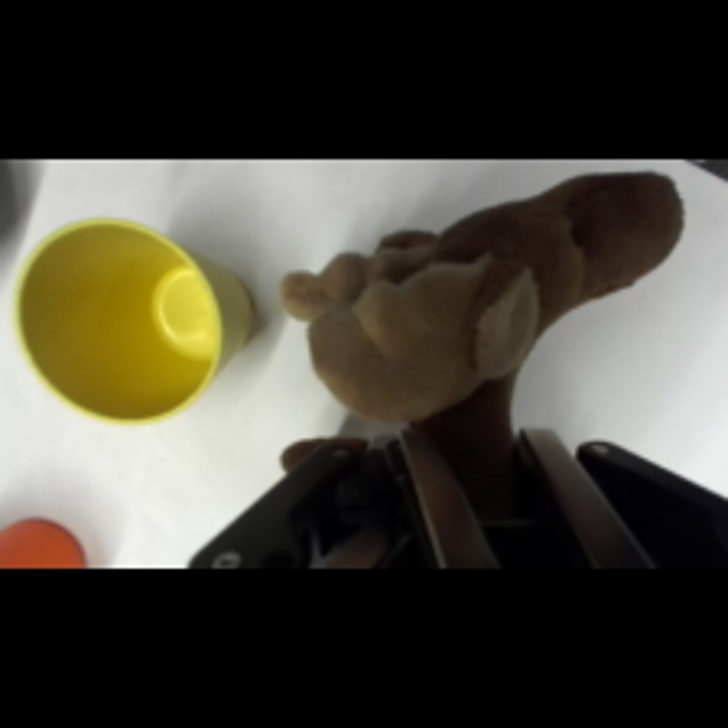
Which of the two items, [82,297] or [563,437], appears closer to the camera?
[82,297]

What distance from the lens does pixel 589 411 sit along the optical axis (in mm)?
231

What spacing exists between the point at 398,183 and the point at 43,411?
0.242 meters

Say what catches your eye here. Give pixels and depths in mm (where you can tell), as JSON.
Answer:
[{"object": "orange cup", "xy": [34, 544], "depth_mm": 229}, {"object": "deer", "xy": [472, 310]}, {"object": "yellow cup", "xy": [121, 316], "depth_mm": 193}]

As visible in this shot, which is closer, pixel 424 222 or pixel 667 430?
pixel 424 222

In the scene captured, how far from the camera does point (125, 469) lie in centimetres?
23.9

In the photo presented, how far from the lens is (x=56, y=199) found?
20.9 centimetres

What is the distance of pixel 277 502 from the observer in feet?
0.302

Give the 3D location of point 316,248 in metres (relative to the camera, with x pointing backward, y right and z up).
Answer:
(-0.213, -0.026, 0.065)

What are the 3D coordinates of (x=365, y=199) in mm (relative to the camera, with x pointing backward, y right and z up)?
(-208, 0, 90)

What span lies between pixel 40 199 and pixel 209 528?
20.8 cm

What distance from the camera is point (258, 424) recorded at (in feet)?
0.763

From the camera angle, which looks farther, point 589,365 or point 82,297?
point 589,365

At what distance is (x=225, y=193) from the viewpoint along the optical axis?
208mm

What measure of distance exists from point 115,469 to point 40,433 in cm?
4.8

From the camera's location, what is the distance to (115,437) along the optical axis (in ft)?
0.771

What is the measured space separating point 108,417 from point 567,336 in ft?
0.749

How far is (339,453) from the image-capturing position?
0.110 metres
